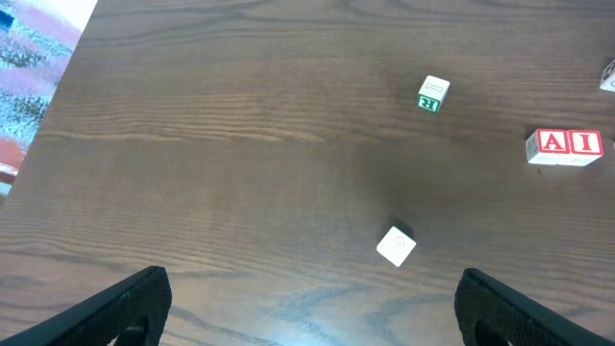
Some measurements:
1. how wide the cube at (x=434, y=89) is, in centimeters?
3.1cm
2. Depth to the cube at (x=434, y=89), please. (Unit: centimeters)
38.6cm
